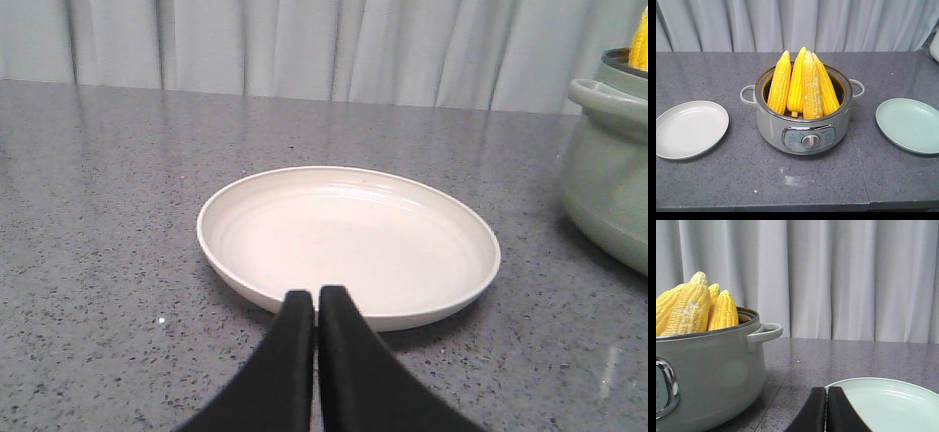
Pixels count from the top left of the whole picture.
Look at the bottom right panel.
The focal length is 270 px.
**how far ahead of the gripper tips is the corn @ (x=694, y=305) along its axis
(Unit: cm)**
27.3 cm

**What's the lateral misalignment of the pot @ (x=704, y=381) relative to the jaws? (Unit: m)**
left: 0.136 m

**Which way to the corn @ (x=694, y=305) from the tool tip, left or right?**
left

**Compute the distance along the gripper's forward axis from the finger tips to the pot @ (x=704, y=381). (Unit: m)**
0.166 m

